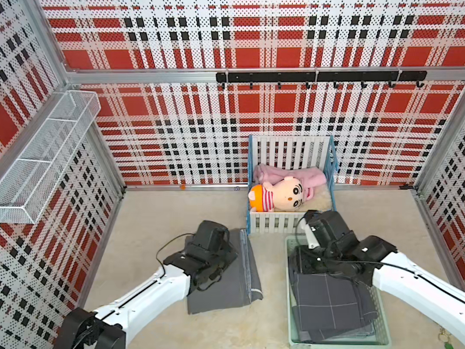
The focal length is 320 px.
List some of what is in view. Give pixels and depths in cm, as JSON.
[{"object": "black hook rail", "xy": [307, 77], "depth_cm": 89.3}, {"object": "white wire mesh shelf", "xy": [21, 195], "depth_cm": 69.9}, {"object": "plush doll", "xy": [289, 193], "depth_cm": 102.6}, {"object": "pink blanket", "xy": [263, 174], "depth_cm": 107.9}]
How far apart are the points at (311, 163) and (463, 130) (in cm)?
49.8
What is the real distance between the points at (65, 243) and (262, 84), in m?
0.755
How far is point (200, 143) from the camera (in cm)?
114.2
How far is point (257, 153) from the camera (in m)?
1.163
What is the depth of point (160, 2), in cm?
78.5
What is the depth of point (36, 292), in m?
0.810
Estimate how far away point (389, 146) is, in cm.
115.3
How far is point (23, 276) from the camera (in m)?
0.767
